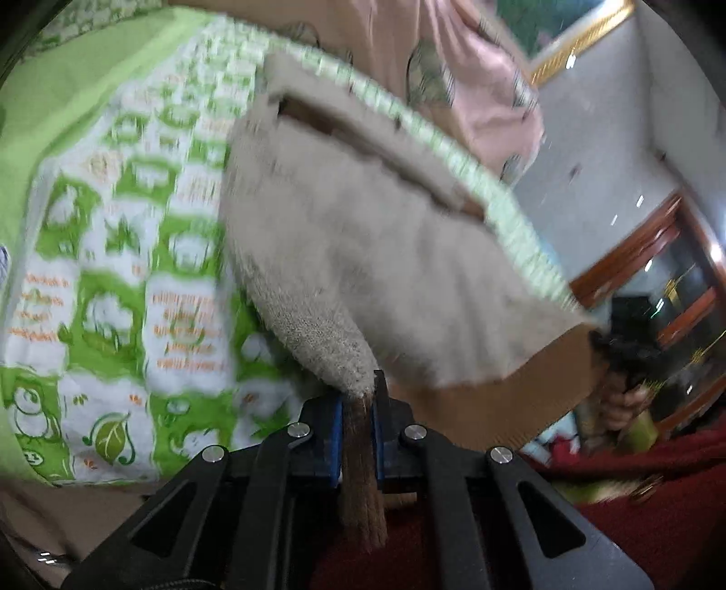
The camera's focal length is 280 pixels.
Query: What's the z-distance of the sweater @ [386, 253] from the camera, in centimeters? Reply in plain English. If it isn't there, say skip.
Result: The image puts the sweater @ [386, 253] at a depth of 22.4 centimetres.
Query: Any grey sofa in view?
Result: no
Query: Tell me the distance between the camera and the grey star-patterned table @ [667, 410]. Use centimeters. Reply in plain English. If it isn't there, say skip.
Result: skip
